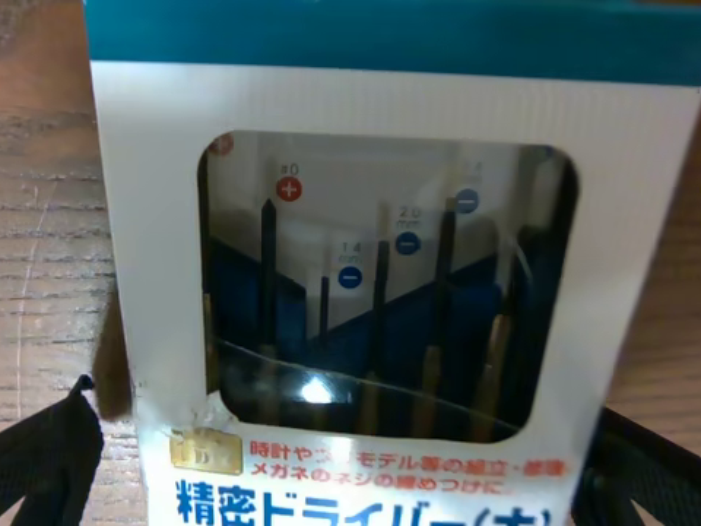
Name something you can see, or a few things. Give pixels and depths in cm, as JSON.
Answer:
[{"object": "blue-and-white box", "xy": [399, 336], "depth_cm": 7.9}]

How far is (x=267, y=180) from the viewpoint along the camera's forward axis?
0.258 ft

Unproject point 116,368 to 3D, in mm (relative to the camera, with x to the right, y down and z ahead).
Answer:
(-49, 22, 96)

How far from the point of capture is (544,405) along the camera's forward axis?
7.3 centimetres

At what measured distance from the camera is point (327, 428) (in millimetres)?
75

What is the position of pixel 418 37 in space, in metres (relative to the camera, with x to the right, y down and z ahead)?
(0.008, -0.027, 0.056)

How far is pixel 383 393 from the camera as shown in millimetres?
77

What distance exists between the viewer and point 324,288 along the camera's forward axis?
0.268ft

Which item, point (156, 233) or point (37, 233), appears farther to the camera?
point (37, 233)

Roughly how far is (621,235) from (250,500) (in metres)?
0.070

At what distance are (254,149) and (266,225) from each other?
1.3cm

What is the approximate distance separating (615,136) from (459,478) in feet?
0.181

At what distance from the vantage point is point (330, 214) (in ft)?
0.265

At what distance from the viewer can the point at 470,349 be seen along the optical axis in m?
0.078

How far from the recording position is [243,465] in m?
0.077
